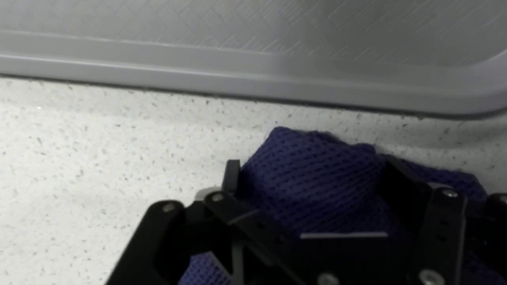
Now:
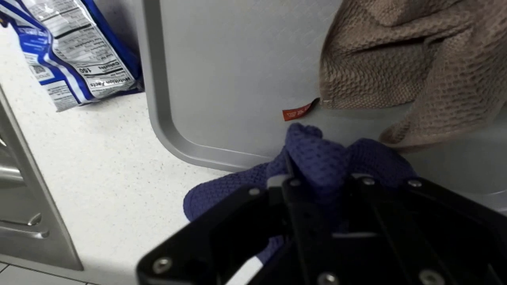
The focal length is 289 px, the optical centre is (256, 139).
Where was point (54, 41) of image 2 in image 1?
out of view
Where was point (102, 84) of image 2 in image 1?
out of view
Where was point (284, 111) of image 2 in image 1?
out of view
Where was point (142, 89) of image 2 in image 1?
out of view
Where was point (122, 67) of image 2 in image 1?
out of view
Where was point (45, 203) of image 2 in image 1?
out of view
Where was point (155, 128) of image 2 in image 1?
out of view
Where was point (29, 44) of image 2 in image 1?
out of view
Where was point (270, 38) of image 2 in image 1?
out of view
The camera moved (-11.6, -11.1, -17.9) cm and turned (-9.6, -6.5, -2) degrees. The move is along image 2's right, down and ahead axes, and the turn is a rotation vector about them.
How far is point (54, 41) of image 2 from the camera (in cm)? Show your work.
Same point in image 1: out of view, so can't triangulate
Depth ~ 26.5 cm
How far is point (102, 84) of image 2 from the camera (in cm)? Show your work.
Same point in image 1: out of view, so can't triangulate
Depth ~ 30.9 cm
